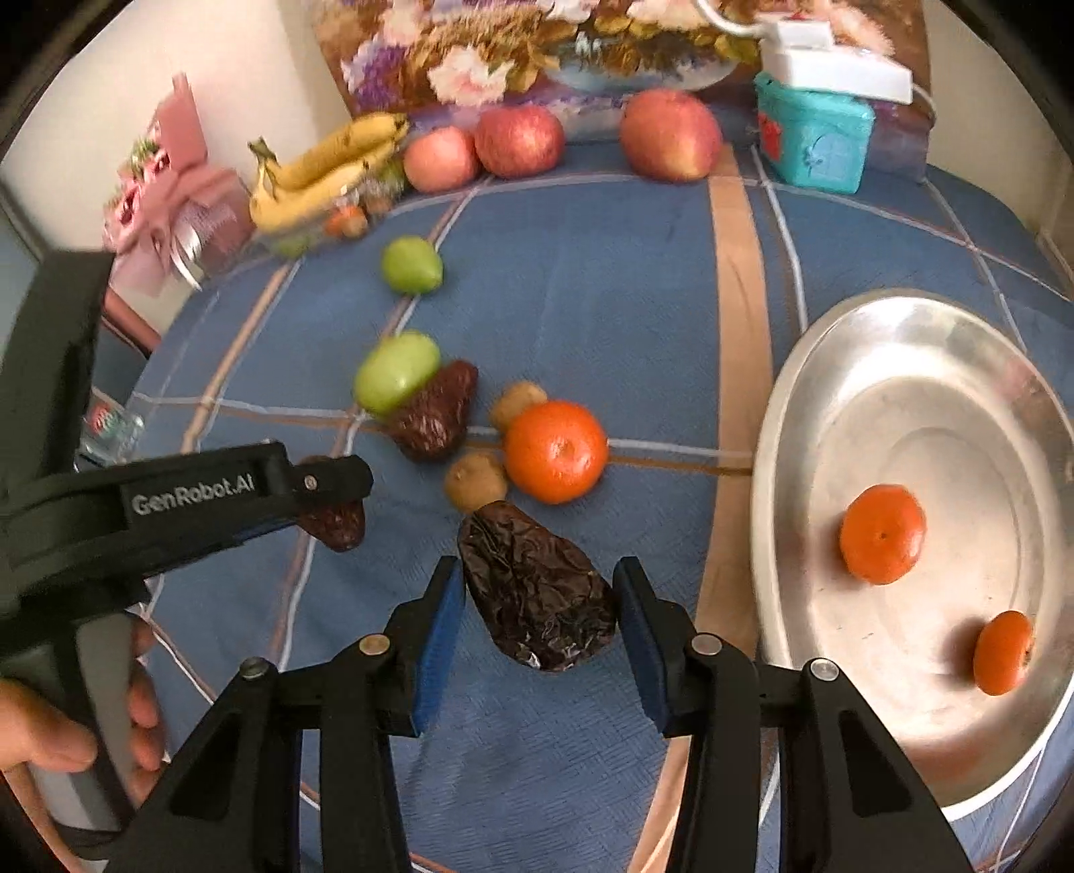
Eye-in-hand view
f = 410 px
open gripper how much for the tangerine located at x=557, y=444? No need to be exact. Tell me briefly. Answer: It measures about 0.04 m.
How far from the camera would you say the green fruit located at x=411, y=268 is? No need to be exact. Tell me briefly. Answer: 0.24 m or so.
